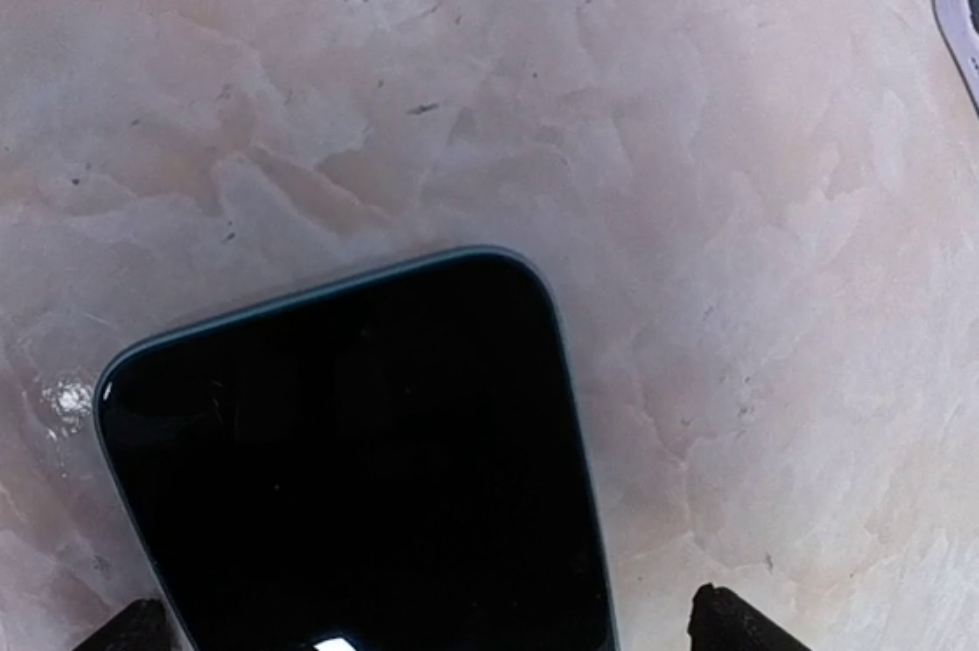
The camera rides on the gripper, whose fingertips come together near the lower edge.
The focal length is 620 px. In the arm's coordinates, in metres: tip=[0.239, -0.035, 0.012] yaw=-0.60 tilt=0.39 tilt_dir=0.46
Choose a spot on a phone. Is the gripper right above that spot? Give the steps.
Phone: at (347, 464)
Spot straight below the gripper: (424, 620)
Gap right in the image ≈ -0.011 m
Gap up in the image ≈ 0.030 m
Image right, in the arm's axes = (cos(yaw), sin(yaw)) = (cos(-0.60), sin(-0.60)) = (0.825, -0.565)
Image up, in the arm's axes = (-sin(yaw), cos(yaw)) = (0.565, 0.825)
Move = gap right · image right + gap up · image up = -0.011 · (0.825, -0.565) + 0.030 · (0.565, 0.825) = (0.008, 0.031) m
Goal = tip + move = (0.239, -0.035) + (0.008, 0.031) = (0.247, -0.004) m
Distance to move = √(0.008² + 0.031²) = 0.032 m
Lined up (within 0.02 m)? 0.032 ≥ 0.02, so no
